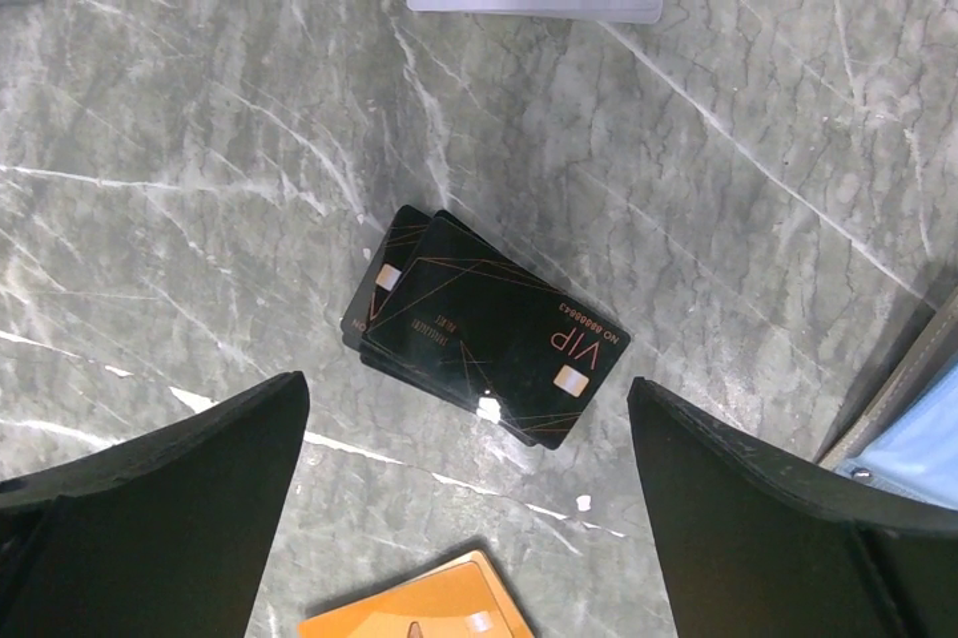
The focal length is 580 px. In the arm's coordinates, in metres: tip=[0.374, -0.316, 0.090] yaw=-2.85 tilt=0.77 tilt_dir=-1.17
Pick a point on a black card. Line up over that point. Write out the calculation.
Black card: pixel (512, 346)
Going straight down, the gripper lands at: (493, 347)
Gap right in the picture ≈ 0.008 m
Gap up in the picture ≈ 0.001 m
Picture right, in the arm's axes = (cos(yaw), sin(yaw)) = (cos(-2.85), sin(-2.85)) = (-0.958, -0.287)
Picture up, in the arm's axes = (-sin(yaw), cos(yaw)) = (0.287, -0.958)
Move = gap right * picture right + gap up * picture up = 0.008 * (-0.958, -0.287) + 0.001 * (0.287, -0.958) = (-0.007, -0.003) m
Goal = tip + move = (0.374, -0.316) + (-0.007, -0.003) = (0.367, -0.319) m
Length of the move = sqrt((-0.007)^2 + (-0.003)^2) = 0.008 m
Lined up before moving (within 0.02 m)? 0.008 < 0.02, so yes
